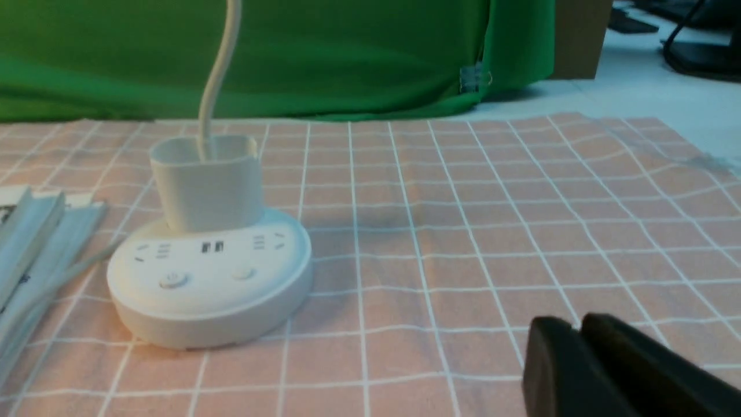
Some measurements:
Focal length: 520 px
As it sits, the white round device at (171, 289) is 1.2 in tall.
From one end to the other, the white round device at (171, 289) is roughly 4.9 in.
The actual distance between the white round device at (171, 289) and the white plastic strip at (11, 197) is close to 6.5 in.
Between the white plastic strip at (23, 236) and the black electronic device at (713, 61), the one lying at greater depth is the black electronic device.
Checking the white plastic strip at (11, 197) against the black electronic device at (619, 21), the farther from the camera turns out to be the black electronic device.
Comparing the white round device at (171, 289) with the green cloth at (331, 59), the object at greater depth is the green cloth.
